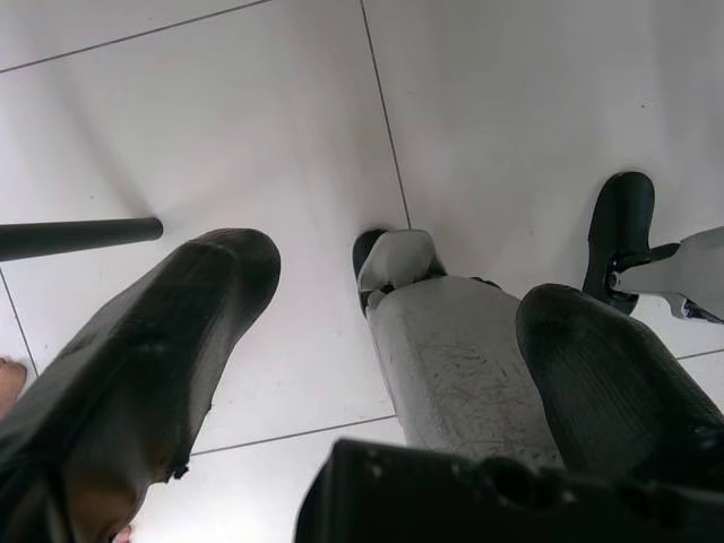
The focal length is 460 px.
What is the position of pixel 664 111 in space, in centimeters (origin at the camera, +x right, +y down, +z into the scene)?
(35.5, -19.0, 55.1)

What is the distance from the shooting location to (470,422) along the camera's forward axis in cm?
11.7

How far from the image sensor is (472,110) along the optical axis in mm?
558

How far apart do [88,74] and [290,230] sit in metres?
0.313

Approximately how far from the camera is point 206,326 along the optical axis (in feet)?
0.227

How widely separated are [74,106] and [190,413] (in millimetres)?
648

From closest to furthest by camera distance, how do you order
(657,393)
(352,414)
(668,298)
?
1. (657,393)
2. (668,298)
3. (352,414)

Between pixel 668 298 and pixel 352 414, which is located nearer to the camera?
pixel 668 298

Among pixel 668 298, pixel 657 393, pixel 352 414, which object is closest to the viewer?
pixel 657 393

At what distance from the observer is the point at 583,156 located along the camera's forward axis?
1.850 ft

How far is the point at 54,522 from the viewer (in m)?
0.058

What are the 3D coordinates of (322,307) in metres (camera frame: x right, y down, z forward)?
(-0.059, 0.049, 0.603)

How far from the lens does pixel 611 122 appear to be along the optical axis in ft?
1.827

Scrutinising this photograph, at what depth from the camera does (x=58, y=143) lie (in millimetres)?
581

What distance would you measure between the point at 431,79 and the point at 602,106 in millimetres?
209

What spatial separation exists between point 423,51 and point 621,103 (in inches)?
9.71

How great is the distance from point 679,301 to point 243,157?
1.649ft

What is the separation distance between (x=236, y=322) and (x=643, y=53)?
2.093 ft

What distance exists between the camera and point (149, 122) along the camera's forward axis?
0.570m

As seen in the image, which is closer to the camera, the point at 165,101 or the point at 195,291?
the point at 195,291

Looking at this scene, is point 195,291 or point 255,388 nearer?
point 195,291

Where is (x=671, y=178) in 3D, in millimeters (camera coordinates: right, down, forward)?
(370, -112, 562)

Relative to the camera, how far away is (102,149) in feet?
1.901
